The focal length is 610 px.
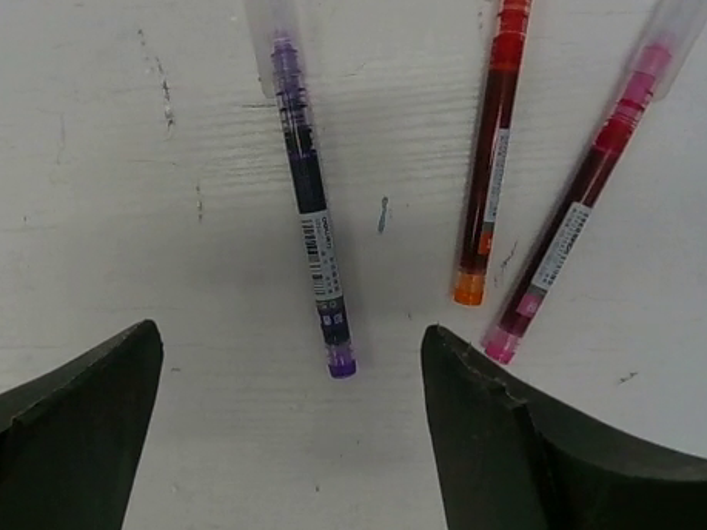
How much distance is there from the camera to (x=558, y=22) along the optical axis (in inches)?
7.63

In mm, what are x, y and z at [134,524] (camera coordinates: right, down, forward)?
(-86, 102, 229)

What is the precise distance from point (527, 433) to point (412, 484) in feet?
0.50

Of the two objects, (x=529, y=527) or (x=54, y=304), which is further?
(x=54, y=304)

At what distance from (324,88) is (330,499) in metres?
0.15

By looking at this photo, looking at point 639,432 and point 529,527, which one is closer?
point 529,527

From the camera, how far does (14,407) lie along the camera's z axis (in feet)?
0.29

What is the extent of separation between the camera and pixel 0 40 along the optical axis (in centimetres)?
19.6

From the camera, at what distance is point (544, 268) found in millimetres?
202

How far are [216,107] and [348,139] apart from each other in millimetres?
46

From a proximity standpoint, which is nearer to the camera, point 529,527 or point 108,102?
point 529,527

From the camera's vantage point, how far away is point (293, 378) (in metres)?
0.22

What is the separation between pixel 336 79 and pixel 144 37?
6.5 centimetres

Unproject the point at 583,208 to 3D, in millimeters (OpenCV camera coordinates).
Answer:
(73, -18, 199)

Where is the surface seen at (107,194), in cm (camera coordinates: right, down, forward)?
(-8.6, -2.4, 20.5)

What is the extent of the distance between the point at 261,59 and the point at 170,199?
0.06 meters

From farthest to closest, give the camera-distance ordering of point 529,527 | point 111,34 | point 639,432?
point 639,432
point 111,34
point 529,527

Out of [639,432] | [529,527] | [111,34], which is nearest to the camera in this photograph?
[529,527]

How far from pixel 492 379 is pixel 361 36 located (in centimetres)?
13.0

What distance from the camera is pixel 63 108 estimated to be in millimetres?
200

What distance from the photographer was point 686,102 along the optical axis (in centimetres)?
19.9

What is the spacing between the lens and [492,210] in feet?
0.65

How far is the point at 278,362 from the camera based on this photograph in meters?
0.22
